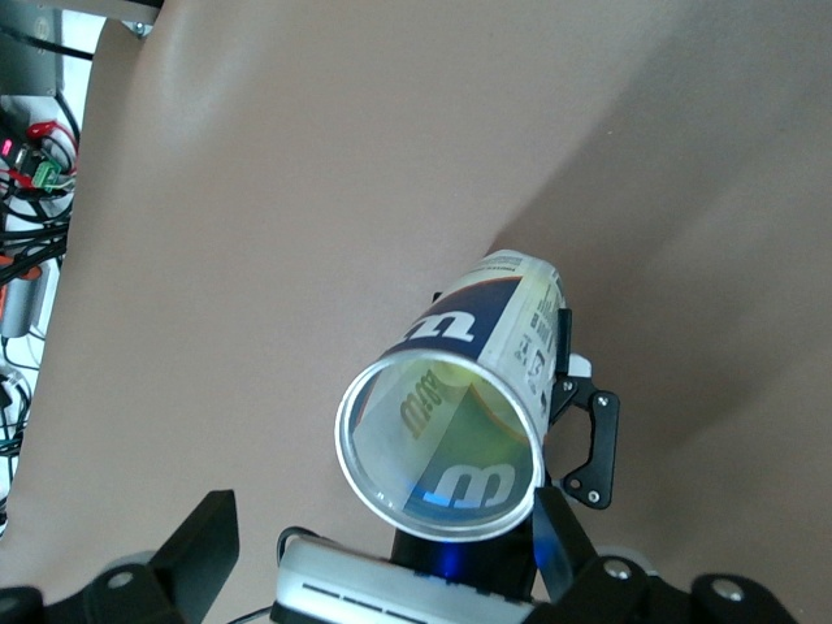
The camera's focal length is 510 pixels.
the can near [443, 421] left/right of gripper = right
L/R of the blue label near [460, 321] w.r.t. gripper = right
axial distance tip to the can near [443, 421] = 0.053m
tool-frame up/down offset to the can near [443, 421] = up by 0.007m
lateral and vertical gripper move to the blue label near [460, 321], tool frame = right by 0.027m; up by 0.053m
